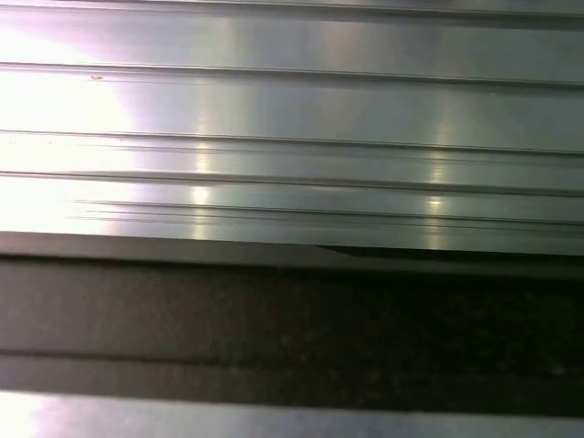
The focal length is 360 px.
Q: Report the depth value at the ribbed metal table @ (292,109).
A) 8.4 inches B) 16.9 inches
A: A)
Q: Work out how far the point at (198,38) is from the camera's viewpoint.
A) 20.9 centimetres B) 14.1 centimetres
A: A)
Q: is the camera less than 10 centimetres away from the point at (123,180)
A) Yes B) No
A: B)
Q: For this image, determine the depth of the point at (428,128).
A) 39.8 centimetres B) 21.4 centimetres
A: B)
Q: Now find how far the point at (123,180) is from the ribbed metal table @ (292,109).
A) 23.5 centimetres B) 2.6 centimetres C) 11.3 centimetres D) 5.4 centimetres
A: C)
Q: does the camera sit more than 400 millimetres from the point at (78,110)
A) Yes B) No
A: B)
